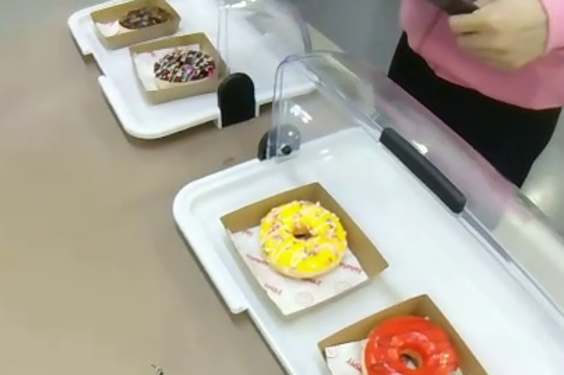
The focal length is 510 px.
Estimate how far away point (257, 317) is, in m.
0.493
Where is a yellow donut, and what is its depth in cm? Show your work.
Position in the image: (302, 237)
Opposite edges: (260, 239), (345, 239)
Size in pixels = 345 − 260 = 85 px
Physical size ≈ 9.1 cm
Distance from the camera = focal length × physical size / size in pixels = 510 × 9.1 / 85 = 54.6 cm
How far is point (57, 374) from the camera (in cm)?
45.2
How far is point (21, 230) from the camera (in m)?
0.555
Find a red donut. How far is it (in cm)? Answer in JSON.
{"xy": [411, 360], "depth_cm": 46.6}
